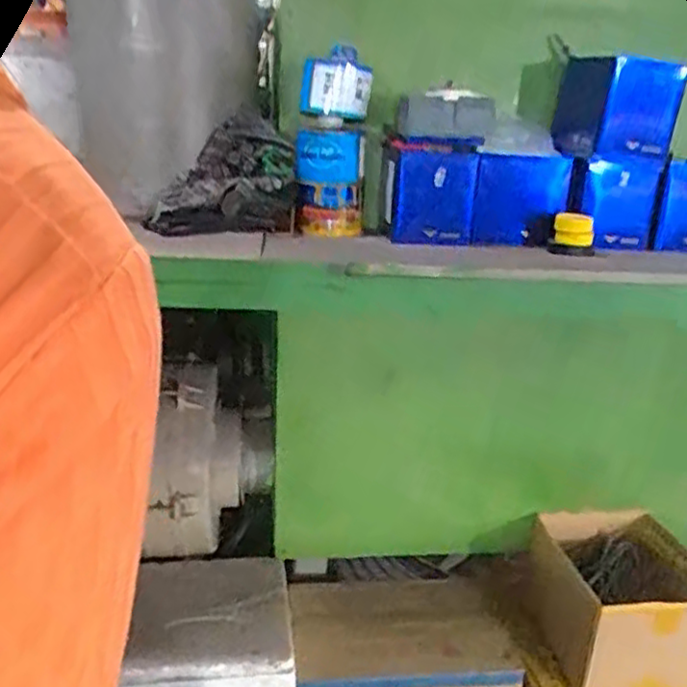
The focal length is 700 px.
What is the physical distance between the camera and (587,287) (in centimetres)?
106.8

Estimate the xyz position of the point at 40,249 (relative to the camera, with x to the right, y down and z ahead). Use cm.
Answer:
(-6.0, -1.9, 13.9)

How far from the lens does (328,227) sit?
1118 millimetres

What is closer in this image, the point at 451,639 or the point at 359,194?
the point at 359,194

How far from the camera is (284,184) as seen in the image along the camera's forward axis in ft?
3.560

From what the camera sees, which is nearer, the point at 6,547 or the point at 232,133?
the point at 6,547

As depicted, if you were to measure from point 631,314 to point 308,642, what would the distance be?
821 mm

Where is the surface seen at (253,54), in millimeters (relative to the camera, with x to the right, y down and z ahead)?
(-135, -435, 1057)

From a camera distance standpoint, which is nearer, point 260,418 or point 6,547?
point 6,547

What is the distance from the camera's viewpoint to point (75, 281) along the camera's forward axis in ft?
0.463

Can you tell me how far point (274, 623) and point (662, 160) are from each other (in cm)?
104.6

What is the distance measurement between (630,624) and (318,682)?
0.560 m

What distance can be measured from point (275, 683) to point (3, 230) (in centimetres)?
119.9

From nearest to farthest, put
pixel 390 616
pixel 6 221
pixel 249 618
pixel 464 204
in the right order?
1. pixel 6 221
2. pixel 464 204
3. pixel 249 618
4. pixel 390 616

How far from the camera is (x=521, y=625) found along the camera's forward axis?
1.415m

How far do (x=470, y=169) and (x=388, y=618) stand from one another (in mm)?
910

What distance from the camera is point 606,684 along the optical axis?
1.286 metres

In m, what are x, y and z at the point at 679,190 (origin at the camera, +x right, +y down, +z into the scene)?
(0.655, -0.297, 1.367)

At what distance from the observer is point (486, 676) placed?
1.294 metres

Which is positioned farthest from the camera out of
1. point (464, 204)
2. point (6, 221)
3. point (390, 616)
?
point (390, 616)

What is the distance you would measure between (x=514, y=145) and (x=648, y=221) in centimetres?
52.0

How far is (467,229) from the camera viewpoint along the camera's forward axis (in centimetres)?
107.0

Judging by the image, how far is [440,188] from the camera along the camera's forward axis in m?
1.044
